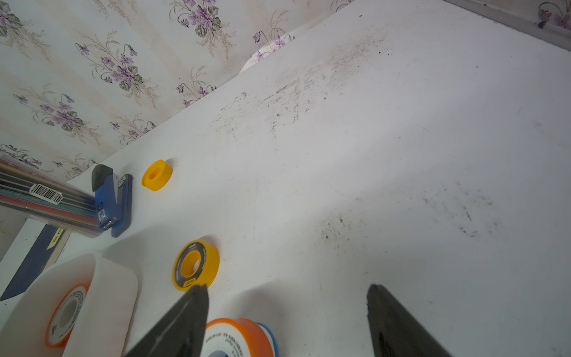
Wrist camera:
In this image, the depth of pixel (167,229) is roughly 0.338 meters.
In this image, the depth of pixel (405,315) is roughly 0.077 meters.
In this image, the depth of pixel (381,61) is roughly 0.325 meters.
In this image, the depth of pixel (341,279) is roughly 0.201 meters.
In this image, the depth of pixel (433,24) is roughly 0.318 meters.
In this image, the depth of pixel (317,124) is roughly 0.312 meters.
